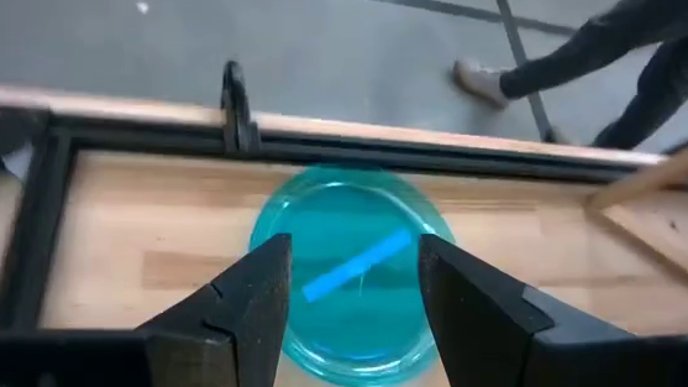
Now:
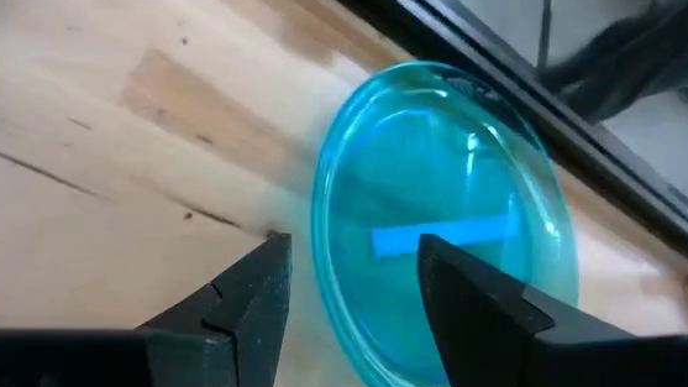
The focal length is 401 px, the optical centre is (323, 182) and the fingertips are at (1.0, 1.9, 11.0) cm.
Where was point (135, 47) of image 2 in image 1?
[136, 256]
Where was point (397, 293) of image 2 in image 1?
[338, 319]
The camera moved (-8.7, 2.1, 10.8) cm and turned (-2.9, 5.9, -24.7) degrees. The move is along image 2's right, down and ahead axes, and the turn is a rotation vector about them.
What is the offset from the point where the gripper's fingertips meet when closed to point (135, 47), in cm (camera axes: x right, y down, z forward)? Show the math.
Match in image 1: (136, 256)
Lens distortion: small
With the camera's turn undone = (136, 256) rotated by (2.9, -5.9, 24.7) degrees = (74, 141)
Parallax in y = 141 − 47 = 94 px
Pixels from centre = 141 − 182 = -41 px
Depth = (focal length × move down − pixels from centre × move ahead) / parallax = (401 × 2.1 − (-41) × 10.8) / 94 = (842.1 − (-442.8)) / 94 = 1284.9 / 94 = 13.7 cm
Right of the camera = (x − centre x) × depth / focal length = (135 − 323) × 13.7 / 401 = -6.4 cm
Down from the camera = (y − centre y) × depth / focal length = (47 − 182) × 13.7 / 401 = -4.6 cm
Offset = (right, down, depth) − fingertips = (-6.4, -4.6, 13.7) − (1.0, 1.9, 11.0) = (-7.4, -6.5, 2.7) cm
Would closing now pinch that exact spot? no
